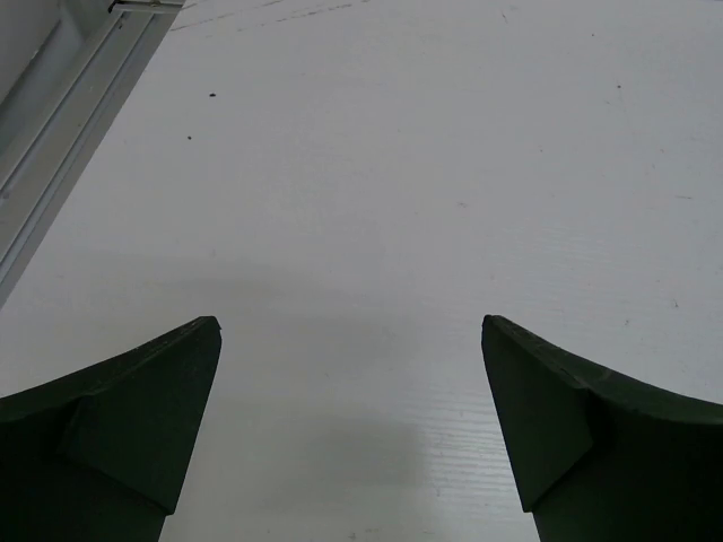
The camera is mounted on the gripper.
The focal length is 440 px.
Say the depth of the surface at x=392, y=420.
20.8 centimetres
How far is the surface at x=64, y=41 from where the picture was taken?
48.5 centimetres
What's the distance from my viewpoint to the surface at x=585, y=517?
8.0 centimetres
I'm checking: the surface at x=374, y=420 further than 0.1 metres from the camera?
Yep
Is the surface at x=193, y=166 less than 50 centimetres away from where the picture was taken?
Yep
